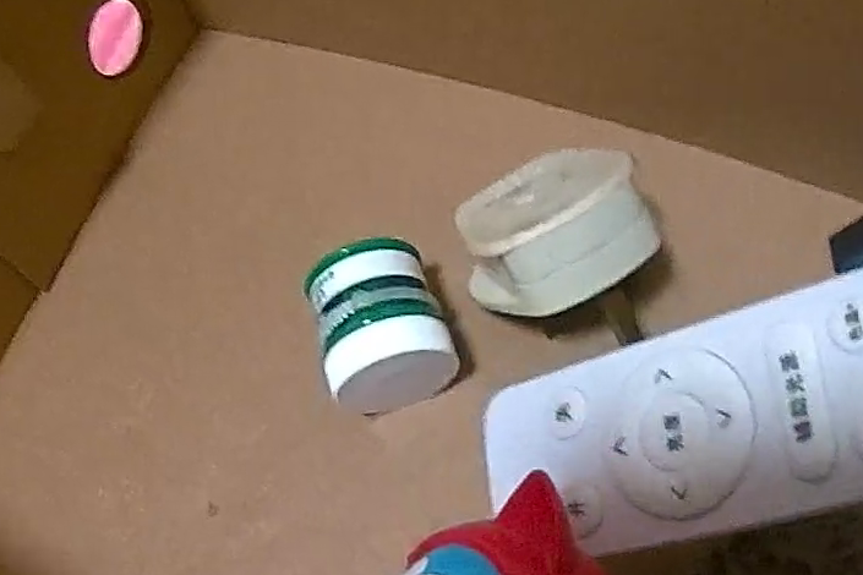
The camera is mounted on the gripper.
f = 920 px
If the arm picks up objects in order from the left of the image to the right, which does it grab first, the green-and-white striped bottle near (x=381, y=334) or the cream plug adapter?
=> the green-and-white striped bottle
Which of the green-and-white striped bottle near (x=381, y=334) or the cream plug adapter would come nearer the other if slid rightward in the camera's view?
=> the green-and-white striped bottle
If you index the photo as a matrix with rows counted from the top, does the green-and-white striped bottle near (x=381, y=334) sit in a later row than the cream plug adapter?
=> yes
